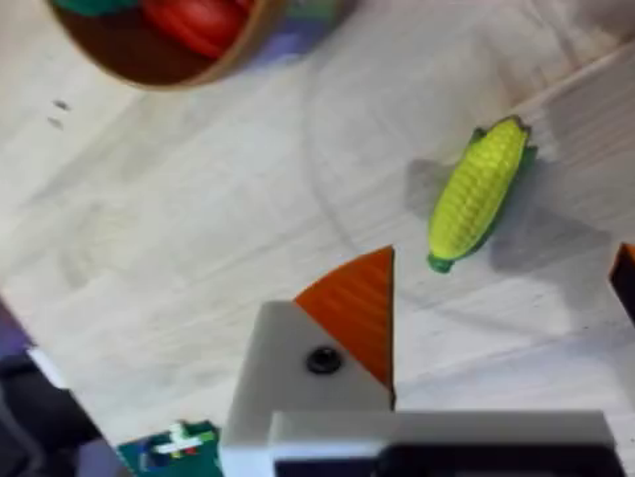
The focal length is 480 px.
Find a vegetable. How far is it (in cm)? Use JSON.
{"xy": [478, 192], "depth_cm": 25.1}
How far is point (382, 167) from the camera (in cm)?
29.9
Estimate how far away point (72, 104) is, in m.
0.377
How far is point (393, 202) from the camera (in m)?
0.305
